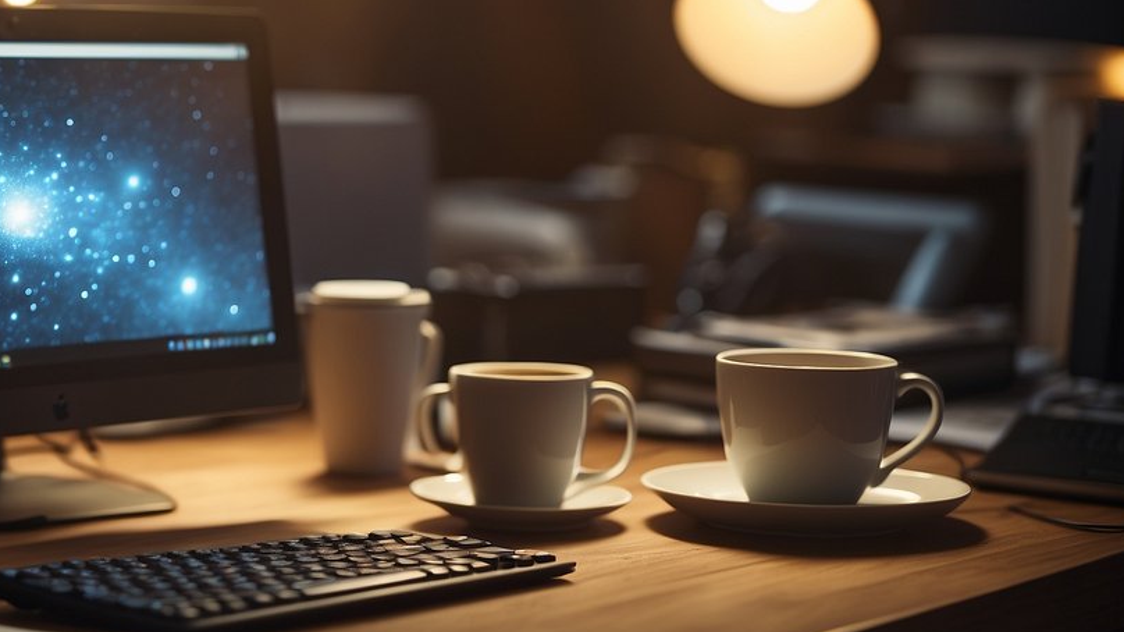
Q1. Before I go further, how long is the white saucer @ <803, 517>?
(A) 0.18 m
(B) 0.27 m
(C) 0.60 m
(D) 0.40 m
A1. A

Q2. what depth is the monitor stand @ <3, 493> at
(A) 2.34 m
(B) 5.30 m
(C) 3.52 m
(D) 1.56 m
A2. D

